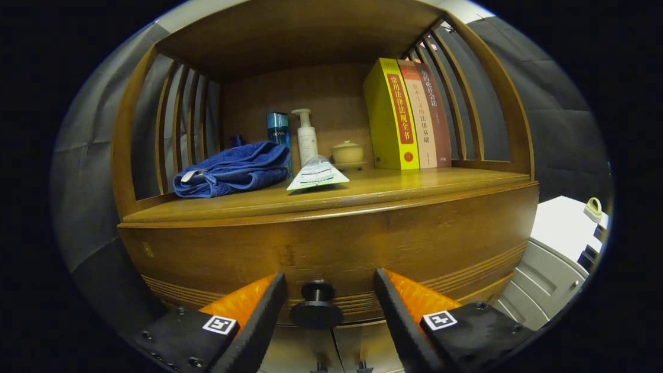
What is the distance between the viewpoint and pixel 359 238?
133 mm

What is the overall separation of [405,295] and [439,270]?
0.07 m

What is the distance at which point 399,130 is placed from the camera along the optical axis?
331 millimetres

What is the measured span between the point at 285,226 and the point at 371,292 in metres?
0.10

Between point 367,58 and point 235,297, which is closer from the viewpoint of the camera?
point 235,297

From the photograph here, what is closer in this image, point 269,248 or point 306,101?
point 269,248

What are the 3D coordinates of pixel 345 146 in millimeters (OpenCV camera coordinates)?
(34, -111, 452)

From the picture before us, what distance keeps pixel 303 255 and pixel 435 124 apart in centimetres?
35.9

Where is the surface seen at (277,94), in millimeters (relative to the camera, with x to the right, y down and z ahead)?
(-159, -315, 487)

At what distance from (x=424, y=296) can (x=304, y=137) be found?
468mm

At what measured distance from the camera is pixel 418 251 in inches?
5.40

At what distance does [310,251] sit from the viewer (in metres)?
0.13

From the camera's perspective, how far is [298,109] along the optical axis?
0.50 m

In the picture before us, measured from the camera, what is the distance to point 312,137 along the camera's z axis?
1.587 ft

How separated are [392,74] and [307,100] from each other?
0.27 metres

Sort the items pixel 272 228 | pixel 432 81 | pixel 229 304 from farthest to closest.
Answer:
pixel 432 81 > pixel 272 228 > pixel 229 304

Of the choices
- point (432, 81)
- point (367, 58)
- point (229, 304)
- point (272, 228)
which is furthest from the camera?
point (367, 58)

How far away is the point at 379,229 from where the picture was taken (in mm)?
133

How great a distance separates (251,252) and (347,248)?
0.243 ft

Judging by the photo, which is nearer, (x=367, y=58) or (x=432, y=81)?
(x=432, y=81)

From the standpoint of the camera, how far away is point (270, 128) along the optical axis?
44.9 cm

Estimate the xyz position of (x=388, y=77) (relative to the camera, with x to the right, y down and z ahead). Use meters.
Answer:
(0.113, -0.249, 0.306)

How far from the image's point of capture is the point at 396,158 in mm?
363
